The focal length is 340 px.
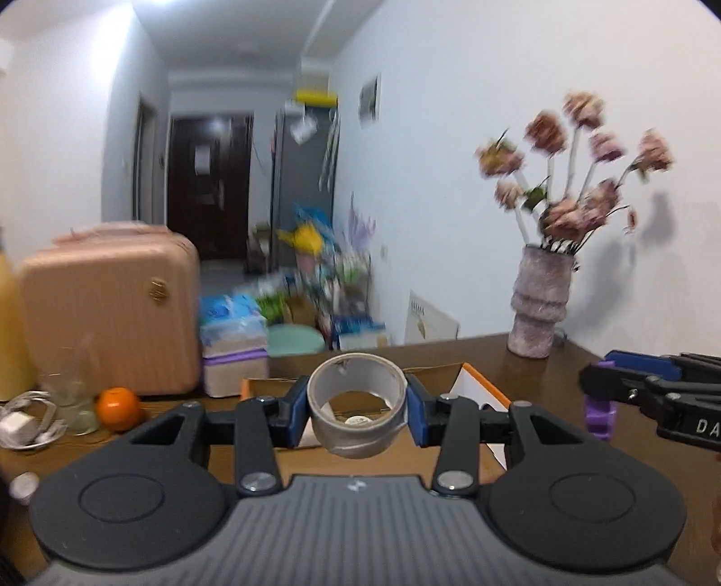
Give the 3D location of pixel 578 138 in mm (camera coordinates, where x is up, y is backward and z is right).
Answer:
(437, -686, 585)

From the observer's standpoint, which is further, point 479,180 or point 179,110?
point 179,110

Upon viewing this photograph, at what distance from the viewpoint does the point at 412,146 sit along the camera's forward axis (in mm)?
1578

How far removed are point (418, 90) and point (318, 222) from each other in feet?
4.503

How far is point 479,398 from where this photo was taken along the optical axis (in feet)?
1.467

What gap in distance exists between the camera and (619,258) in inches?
24.81

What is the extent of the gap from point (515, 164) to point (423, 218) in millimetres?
1126

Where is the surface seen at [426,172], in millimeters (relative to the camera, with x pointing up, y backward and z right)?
(598, -1475, 308)

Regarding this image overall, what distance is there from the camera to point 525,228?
940 mm

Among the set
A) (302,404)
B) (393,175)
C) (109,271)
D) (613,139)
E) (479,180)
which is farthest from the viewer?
(393,175)

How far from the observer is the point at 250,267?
3957mm

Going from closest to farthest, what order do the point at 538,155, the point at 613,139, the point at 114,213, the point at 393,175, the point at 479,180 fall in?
the point at 613,139 → the point at 538,155 → the point at 479,180 → the point at 393,175 → the point at 114,213

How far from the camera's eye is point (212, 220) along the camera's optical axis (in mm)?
4133

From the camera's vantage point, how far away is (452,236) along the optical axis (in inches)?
52.35

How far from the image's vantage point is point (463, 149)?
119.4cm

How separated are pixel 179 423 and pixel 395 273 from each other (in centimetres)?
177.3

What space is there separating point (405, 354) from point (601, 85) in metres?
0.861

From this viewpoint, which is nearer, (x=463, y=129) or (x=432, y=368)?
(x=432, y=368)

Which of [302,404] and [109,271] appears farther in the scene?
[109,271]

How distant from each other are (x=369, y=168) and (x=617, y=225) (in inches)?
69.40

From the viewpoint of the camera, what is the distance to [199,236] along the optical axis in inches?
162.96

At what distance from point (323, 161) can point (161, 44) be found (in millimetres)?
2327

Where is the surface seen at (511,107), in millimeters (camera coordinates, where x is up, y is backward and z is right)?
(645, -903, 504)
